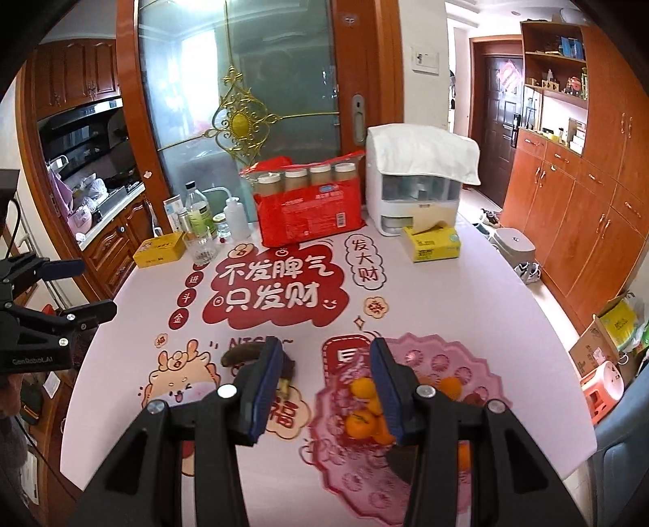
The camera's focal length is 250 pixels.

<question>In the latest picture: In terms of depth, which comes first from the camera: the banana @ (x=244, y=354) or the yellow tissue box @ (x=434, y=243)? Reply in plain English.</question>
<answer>The banana is nearer the lens.</answer>
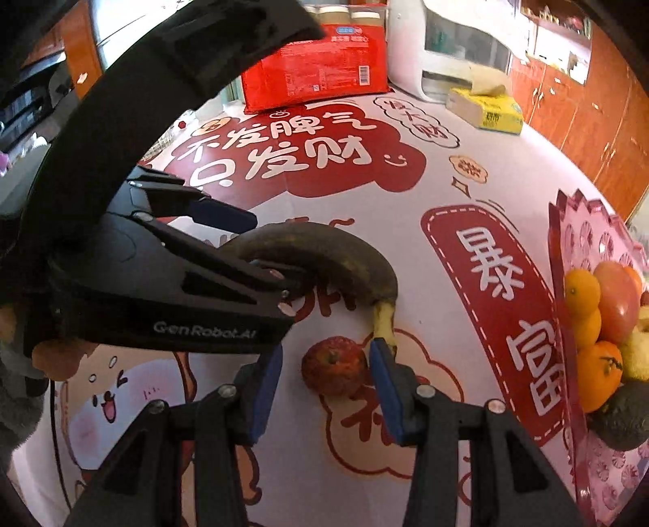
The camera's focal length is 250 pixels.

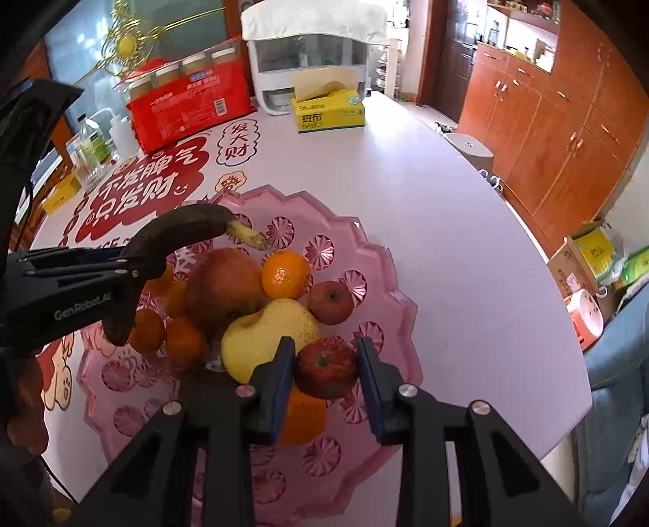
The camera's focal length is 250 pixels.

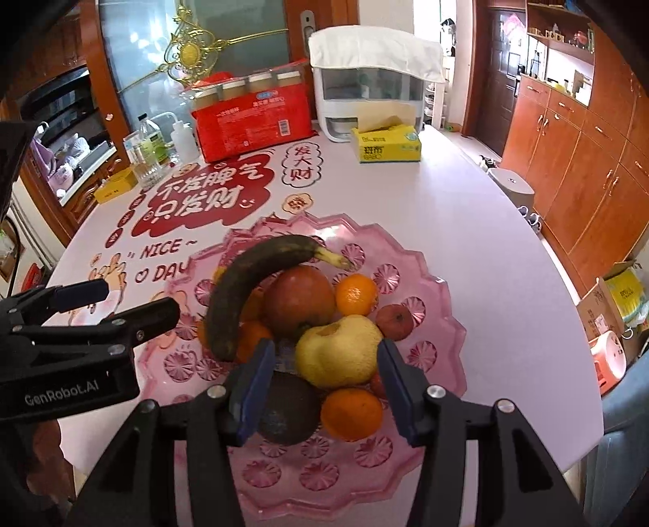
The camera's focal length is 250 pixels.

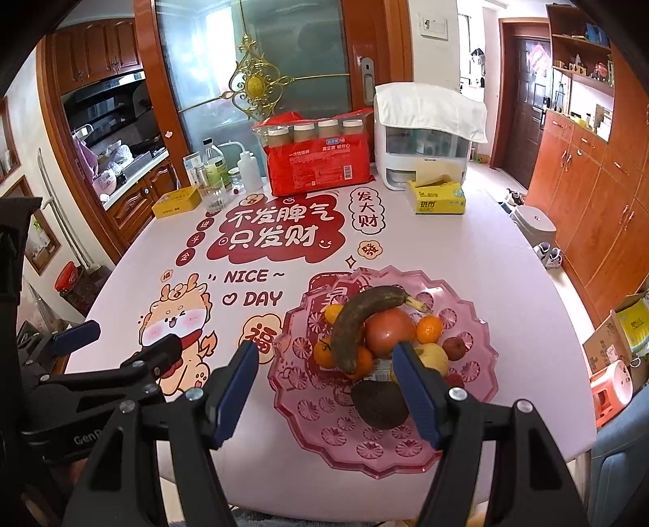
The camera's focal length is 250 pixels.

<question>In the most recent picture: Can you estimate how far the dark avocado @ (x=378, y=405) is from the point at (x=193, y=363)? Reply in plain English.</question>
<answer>About 294mm apart.</answer>
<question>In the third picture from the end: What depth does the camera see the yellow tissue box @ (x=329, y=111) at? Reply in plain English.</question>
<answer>Its depth is about 375mm.</answer>
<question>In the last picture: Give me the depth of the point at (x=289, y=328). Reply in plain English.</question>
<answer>The point at (x=289, y=328) sits about 304mm away.</answer>
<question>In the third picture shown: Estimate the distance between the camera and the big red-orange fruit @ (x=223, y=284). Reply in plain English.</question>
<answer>The big red-orange fruit @ (x=223, y=284) sits about 171mm away.</answer>
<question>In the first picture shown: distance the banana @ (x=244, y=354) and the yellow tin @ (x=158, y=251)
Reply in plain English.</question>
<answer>Estimated: 495mm.</answer>
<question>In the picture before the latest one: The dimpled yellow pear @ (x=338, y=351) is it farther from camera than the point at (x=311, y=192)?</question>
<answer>No.</answer>
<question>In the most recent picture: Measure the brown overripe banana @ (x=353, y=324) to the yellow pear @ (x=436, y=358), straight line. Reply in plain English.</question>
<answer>Close to 107mm.</answer>
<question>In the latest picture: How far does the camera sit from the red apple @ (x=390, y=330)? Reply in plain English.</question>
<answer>Maybe 296mm.</answer>
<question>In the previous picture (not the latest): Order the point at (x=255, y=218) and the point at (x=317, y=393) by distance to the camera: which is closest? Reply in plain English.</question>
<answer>The point at (x=317, y=393).</answer>
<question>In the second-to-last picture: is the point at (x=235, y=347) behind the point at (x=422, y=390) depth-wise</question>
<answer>Yes.</answer>
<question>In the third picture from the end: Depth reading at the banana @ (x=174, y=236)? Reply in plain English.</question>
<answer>Roughly 152mm from the viewpoint.</answer>
